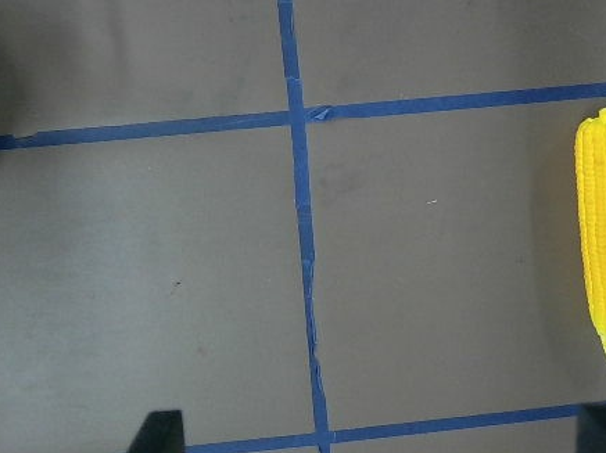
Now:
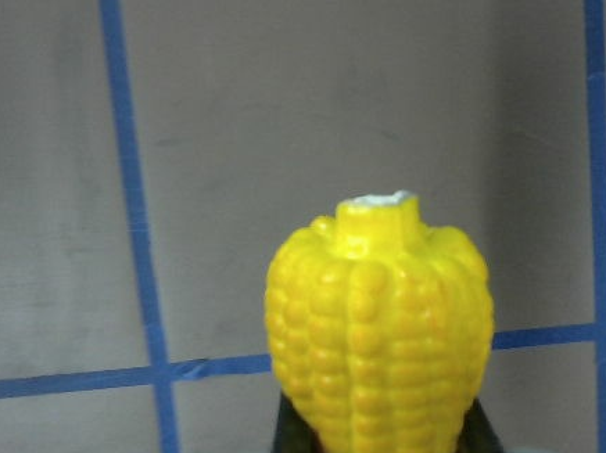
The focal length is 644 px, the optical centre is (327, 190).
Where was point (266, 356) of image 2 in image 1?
[377, 104]
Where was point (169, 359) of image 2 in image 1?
[304, 105]
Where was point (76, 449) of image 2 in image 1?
[232, 177]
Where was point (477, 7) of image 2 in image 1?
out of view
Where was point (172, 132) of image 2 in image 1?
out of view
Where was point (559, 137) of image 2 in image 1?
out of view
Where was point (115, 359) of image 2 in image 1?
[263, 104]
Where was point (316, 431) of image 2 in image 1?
moved
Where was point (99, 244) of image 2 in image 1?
[253, 12]
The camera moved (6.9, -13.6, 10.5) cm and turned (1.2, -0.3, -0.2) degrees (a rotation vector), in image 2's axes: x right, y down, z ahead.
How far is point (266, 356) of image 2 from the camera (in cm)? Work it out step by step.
Match in image 1: (377, 104)
Lens distortion: small
Without the rotation = (377, 104) rotated by (-1.2, 0.3, 0.2) degrees = (381, 118)
Shift in y = 118 - 356 = -238 px
Pixels from centre = 118 - 190 = -72 px
Depth = (focal length · move down - pixels from centre · move ahead) / shift = (644 · (-13.6) - (-72) · 10.5) / (-238) = (-8758.4 - (-756)) / (-238) = -8002.4 / (-238) = 33.6 cm
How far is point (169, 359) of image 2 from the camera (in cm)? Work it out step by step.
Match in image 1: (304, 105)
Lens distortion: small
Without the rotation = (304, 105) rotated by (-1.2, 0.3, 0.2) degrees = (308, 119)
Shift in y = 119 - 359 = -240 px
Pixels from centre = 119 - 190 = -71 px
Depth = (focal length · move down - pixels from centre · move ahead) / shift = (644 · (-13.6) - (-71) · 10.5) / (-240) = (-8758.4 - (-745.5)) / (-240) = -8012.9 / (-240) = 33.4 cm
